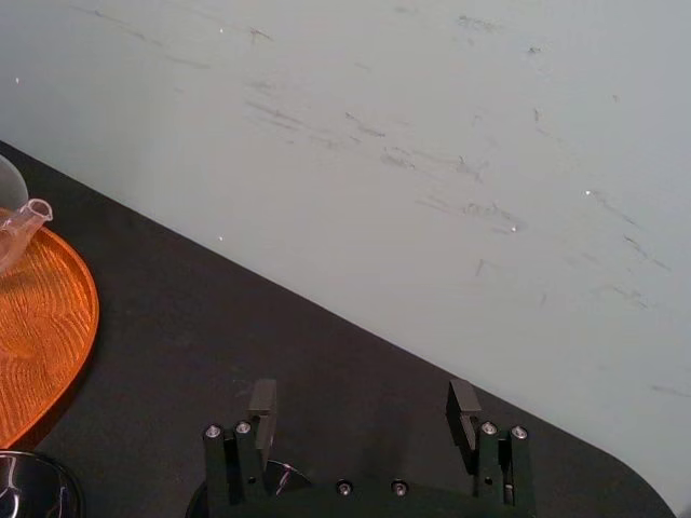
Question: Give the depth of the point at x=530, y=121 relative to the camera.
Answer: I'd estimate 0.339 metres.

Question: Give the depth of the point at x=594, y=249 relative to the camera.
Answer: I'd estimate 0.359 metres.

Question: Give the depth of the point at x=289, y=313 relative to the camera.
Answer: I'd estimate 0.419 metres.

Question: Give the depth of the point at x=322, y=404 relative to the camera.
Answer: I'd estimate 0.330 metres.

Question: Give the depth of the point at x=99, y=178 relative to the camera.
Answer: I'd estimate 0.490 metres.

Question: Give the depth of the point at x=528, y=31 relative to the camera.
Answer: I'd estimate 0.318 metres.

